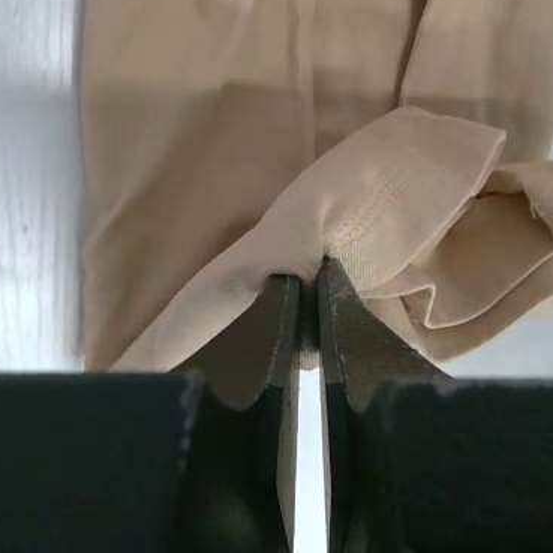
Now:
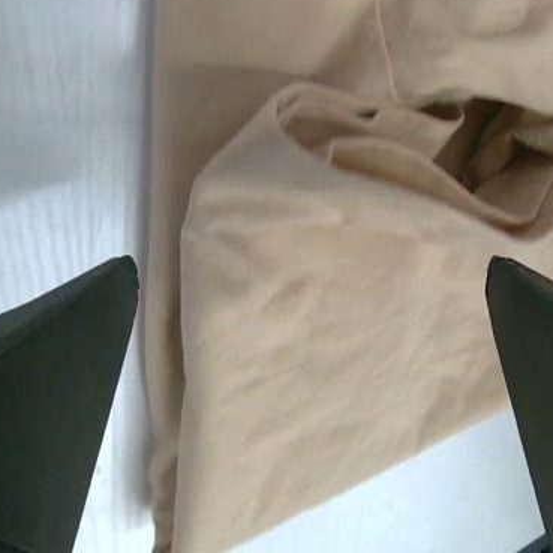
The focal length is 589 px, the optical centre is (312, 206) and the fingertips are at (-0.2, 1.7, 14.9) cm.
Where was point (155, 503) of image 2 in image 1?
[88, 284]
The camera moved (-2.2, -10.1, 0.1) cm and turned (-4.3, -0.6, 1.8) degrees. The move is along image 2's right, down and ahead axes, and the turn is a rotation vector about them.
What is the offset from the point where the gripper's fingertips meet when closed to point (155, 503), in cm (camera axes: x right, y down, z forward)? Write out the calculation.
Match in image 1: (88, 284)
Lens distortion: small
Without the rotation = (88, 284) rotated by (4.3, 0.6, -1.8) degrees = (99, 246)
Shift in y = 246 − 503 = -257 px
Pixels from centre = 246 − 206 = 40 px
Depth = (focal length × move down − pixels from centre × move ahead) / shift = (589 × (-10.1) − 40 × 0.1) / (-257) = (-5948.9 − 4) / (-257) = -5952.9 / (-257) = 23.2 cm
Right of the camera = (x − centre x) × depth / focal length = (155 − 312) × 23.2 / 589 = -6.2 cm
Down from the camera = (y − centre y) × depth / focal length = (503 − 206) × 23.2 / 589 = 11.7 cm
Offset = (right, down, depth) − fingertips = (-6.2, 11.7, 23.2) − (-0.2, 1.7, 14.9) = (-6.0, 10.0, 8.3) cm
Between the fingers? no
